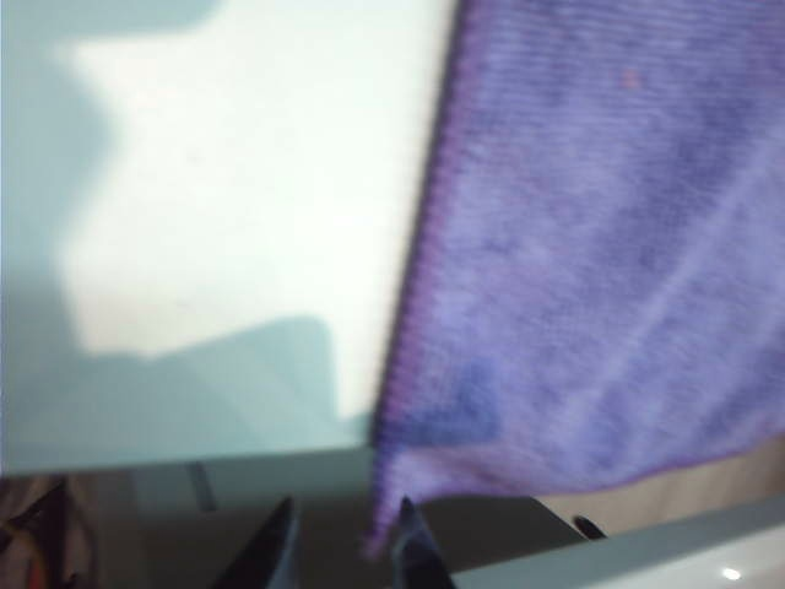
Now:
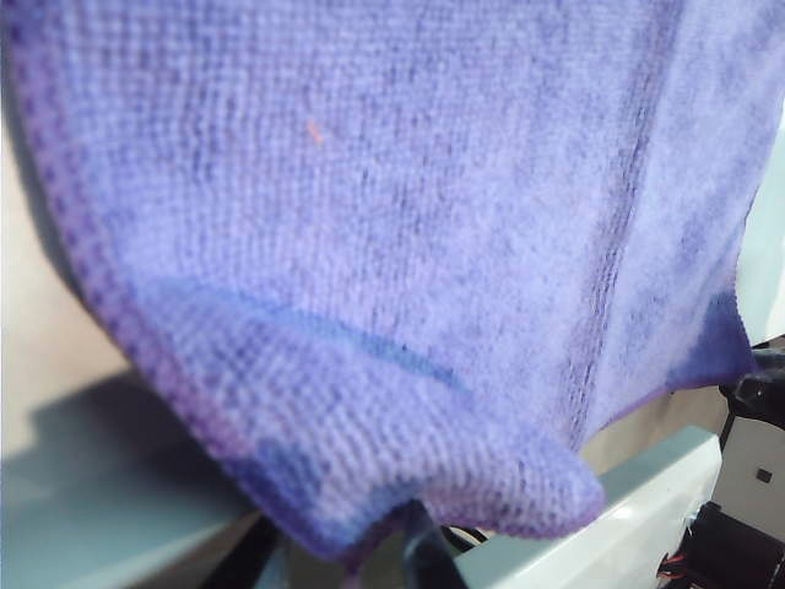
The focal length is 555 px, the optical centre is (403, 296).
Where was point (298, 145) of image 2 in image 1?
[620, 88]
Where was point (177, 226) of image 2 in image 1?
[528, 139]
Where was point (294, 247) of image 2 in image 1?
[594, 174]
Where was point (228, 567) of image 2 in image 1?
on the gripper
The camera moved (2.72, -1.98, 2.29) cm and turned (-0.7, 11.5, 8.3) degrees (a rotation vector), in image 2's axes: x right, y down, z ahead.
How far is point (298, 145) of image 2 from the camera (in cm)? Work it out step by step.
Match in image 1: (620, 88)
Lens distortion: small
Without the rotation = (620, 88) rotated by (0.7, -11.5, -8.3) degrees = (470, 71)
Shift in x = 470 - 298 = 172 px
Pixels from centre = 470 - 403 = 67 px
Depth = (focal length * move right - pixels from centre * move ahead) / shift = (555 * 2.72 - 67 * 2.29) / 172 = (1509.6 - 153.43) / 172 = 1356.17 / 172 = 7.9 cm
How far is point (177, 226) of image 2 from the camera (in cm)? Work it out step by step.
Match in image 1: (528, 139)
Lens distortion: small
Without the rotation = (528, 139) rotated by (0.7, -11.5, -8.3) degrees = (391, 127)
Shift in x = 391 - 177 = 214 px
Pixels from centre = 391 - 403 = -12 px
Depth = (focal length * move right - pixels from centre * move ahead) / shift = (555 * 2.72 - (-12) * 2.29) / 214 = (1509.6 - (-27.48)) / 214 = 1537.08 / 214 = 7.2 cm
